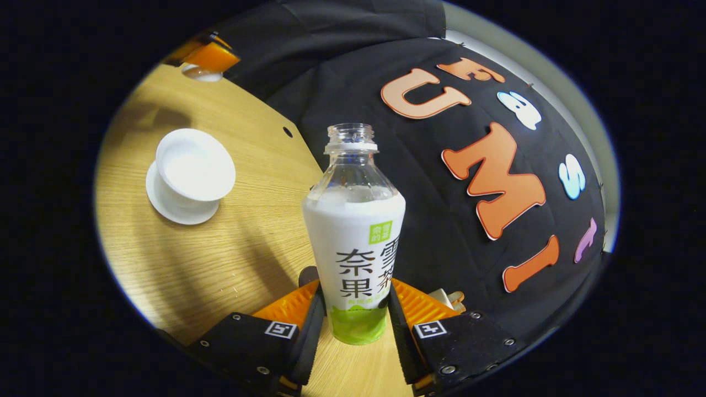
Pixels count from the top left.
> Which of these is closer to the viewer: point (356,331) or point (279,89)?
Point (356,331) is closest.
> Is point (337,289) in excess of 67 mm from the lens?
Yes.
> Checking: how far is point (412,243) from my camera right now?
It's roughly 480 mm from the lens.
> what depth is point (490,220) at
Point (490,220) sits about 396 mm away.
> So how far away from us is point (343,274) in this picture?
Depth: 95 mm.
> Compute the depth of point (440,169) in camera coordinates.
Approximately 446 mm.
